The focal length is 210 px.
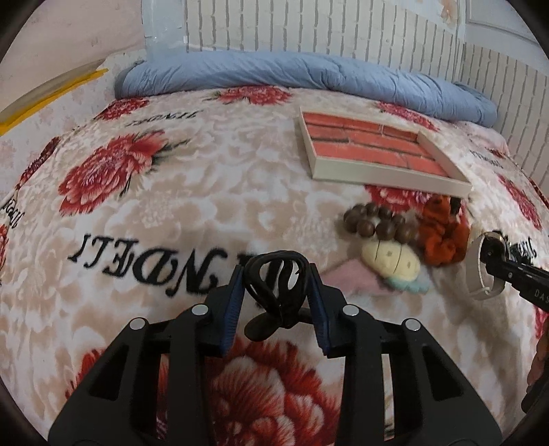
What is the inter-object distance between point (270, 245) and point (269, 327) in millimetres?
112

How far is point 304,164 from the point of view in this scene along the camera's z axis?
1.009 ft

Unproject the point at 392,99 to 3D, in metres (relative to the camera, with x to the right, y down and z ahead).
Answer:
(0.499, -0.504, 0.694)

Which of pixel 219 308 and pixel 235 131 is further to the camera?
pixel 235 131

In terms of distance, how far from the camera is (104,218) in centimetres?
21.7

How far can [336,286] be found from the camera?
0.546ft

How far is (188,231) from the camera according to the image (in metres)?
0.21

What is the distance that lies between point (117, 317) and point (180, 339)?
14.3 cm

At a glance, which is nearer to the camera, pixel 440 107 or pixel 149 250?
pixel 149 250

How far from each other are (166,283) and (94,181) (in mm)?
274

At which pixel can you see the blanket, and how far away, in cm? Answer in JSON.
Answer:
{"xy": [171, 206], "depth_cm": 23.6}

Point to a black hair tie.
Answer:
(279, 292)

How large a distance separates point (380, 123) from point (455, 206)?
278mm

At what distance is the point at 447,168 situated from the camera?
0.34 metres

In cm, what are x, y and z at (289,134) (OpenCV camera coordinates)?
(2.8, -16.0, 38.1)

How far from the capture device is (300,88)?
0.71m

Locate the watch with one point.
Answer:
(476, 267)

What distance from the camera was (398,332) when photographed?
0.204ft

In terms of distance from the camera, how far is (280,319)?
9.8 centimetres

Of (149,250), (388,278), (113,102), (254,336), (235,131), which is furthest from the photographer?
(113,102)
